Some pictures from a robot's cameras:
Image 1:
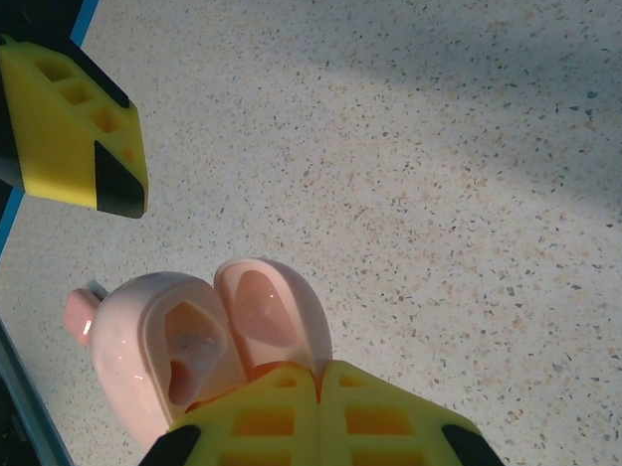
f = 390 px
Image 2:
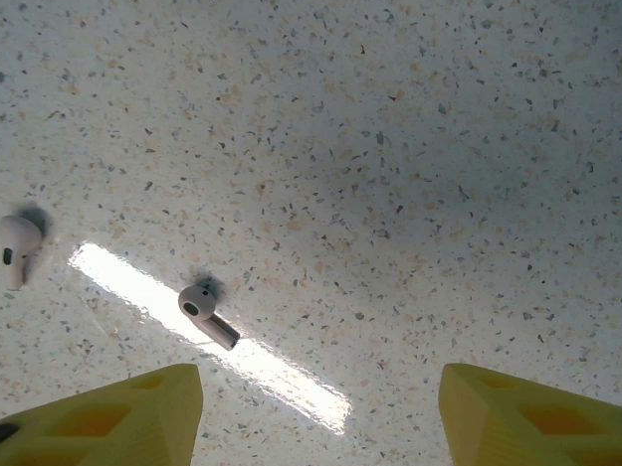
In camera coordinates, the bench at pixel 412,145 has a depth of 15.5 cm.
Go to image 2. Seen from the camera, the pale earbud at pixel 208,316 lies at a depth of 15.8 cm.
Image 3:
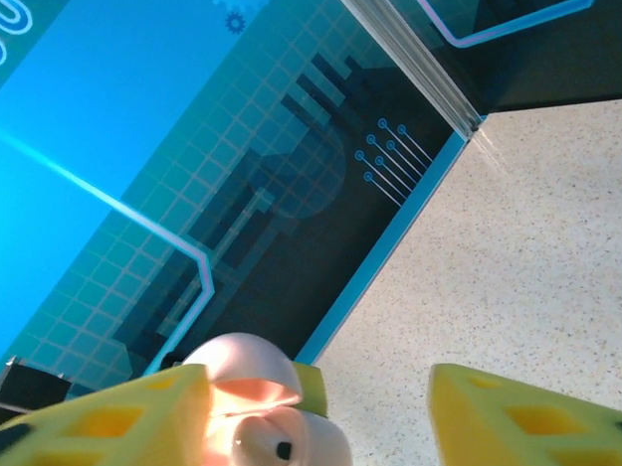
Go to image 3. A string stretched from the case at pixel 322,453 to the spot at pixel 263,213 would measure 59.1 cm.
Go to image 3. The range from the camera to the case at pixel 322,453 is 9.0 cm.
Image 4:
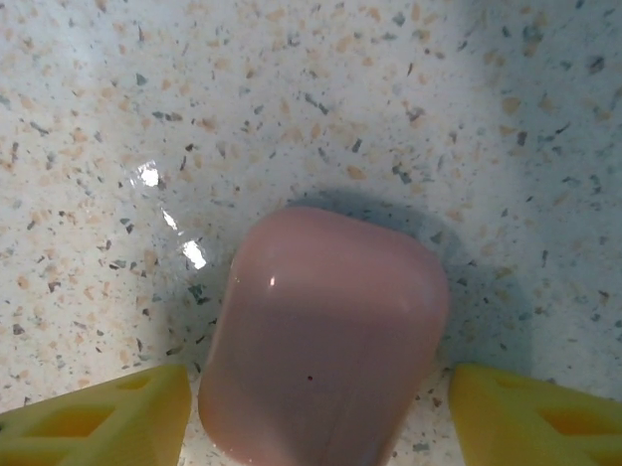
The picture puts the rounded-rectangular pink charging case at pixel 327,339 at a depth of 7.4 cm.
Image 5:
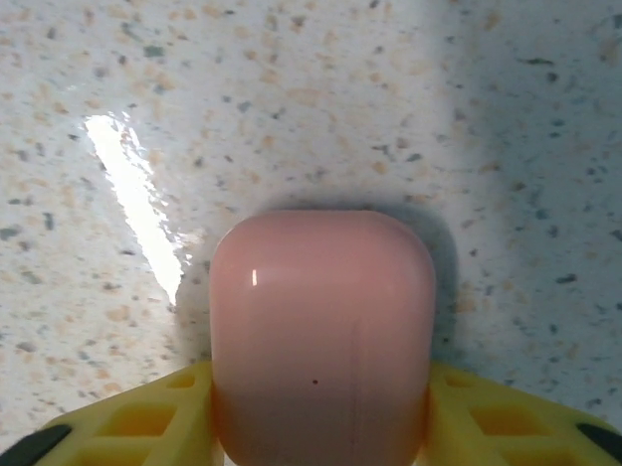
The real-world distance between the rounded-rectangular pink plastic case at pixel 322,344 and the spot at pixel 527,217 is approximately 5.3 cm.
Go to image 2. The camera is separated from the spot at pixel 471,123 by 15.3 cm.
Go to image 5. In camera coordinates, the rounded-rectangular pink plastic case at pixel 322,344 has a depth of 7.1 cm.
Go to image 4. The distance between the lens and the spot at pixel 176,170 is 9.2 cm.
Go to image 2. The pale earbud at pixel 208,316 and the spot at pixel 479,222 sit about 11.7 cm from each other.
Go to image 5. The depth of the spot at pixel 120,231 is 8.8 cm.
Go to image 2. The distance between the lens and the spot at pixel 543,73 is 14.9 cm.
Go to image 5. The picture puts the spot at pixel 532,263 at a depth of 8.8 cm.
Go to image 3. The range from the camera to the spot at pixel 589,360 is 36.3 cm.
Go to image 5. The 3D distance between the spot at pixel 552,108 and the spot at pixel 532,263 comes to 3.4 cm.
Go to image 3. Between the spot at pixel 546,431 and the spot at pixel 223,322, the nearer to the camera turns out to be the spot at pixel 546,431.
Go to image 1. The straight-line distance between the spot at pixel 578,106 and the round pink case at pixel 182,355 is 21.7 cm.
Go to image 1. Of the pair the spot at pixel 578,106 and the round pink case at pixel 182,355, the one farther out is the spot at pixel 578,106.
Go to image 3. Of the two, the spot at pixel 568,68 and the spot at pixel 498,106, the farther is the spot at pixel 498,106.
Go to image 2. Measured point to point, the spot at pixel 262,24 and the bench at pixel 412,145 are 7.5 cm apart.
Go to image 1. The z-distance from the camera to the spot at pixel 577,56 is 19.8 cm.
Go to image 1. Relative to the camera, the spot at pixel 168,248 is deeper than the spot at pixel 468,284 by 14.7 cm.
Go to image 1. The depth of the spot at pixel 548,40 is 20.8 cm.
